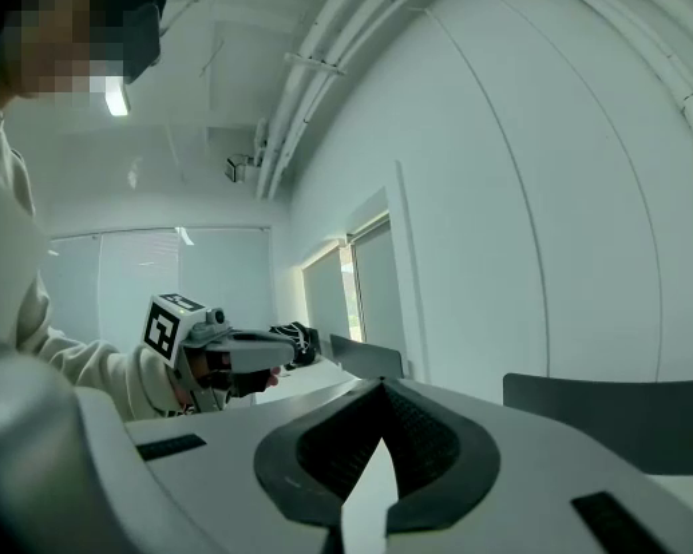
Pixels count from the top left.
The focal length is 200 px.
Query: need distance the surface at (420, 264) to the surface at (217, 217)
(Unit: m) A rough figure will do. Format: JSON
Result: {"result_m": 2.7}
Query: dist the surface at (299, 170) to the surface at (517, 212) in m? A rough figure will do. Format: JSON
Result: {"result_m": 2.6}
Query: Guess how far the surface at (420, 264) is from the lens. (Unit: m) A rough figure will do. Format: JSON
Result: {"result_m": 0.8}
